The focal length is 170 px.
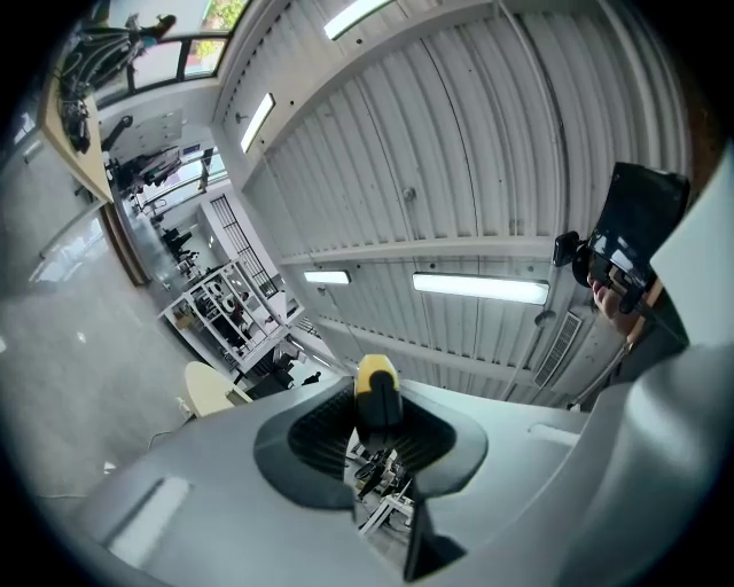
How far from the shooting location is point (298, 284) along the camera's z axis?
14.495ft

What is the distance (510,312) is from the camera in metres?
1.605

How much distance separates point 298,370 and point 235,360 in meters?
3.954

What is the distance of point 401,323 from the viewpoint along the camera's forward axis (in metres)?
2.912

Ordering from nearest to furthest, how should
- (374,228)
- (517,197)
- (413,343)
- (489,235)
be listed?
1. (517,197)
2. (489,235)
3. (374,228)
4. (413,343)

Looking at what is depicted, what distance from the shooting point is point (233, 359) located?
10.932 ft

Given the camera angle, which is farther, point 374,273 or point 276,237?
point 276,237

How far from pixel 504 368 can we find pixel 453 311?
125.6cm

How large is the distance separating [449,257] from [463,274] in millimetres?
390

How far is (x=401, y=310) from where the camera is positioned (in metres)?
2.692

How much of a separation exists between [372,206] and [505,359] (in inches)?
107.27

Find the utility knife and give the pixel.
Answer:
(377,394)

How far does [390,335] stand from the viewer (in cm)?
335.2

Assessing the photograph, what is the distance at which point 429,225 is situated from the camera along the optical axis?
1621mm

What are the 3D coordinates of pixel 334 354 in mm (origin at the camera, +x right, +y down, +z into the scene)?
(-1111, 2105, 5683)

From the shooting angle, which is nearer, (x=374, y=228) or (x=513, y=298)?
(x=513, y=298)

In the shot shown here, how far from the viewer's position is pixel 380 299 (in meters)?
2.846

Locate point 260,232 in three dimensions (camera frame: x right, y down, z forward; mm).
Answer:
(-2483, -1442, 3576)
